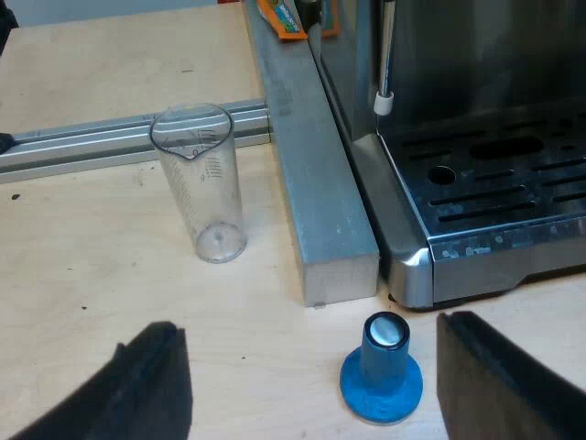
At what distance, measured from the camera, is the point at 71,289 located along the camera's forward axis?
1.340 ft

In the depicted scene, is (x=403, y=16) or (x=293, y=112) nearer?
(x=403, y=16)

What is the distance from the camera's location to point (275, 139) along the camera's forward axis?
43.7 centimetres

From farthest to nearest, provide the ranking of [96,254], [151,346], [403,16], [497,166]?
[96,254], [497,166], [403,16], [151,346]

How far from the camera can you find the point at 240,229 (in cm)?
40.9

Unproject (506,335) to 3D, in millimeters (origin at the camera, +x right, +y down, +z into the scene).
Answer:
(136, 67, 369)

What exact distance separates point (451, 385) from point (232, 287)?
0.30m

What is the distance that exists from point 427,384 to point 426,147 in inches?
6.70

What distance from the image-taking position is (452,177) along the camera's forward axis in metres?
0.39

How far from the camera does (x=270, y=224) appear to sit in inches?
17.43

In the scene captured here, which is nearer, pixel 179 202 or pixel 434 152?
pixel 179 202

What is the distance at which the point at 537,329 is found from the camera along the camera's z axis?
0.37 m

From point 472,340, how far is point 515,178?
1.031 feet

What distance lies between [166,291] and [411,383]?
7.26 inches

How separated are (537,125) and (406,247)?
0.521 feet

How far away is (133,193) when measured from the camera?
47.1 cm

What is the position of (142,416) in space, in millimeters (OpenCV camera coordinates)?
(-25, 28, 87)

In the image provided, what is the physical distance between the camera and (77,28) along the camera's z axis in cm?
65.8

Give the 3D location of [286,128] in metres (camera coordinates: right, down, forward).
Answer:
(-0.011, -0.084, 0.441)

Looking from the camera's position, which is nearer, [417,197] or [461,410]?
[461,410]

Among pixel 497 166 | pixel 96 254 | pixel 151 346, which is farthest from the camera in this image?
pixel 96 254

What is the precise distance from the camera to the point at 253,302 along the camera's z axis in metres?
0.39

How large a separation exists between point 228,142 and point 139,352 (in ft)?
0.84
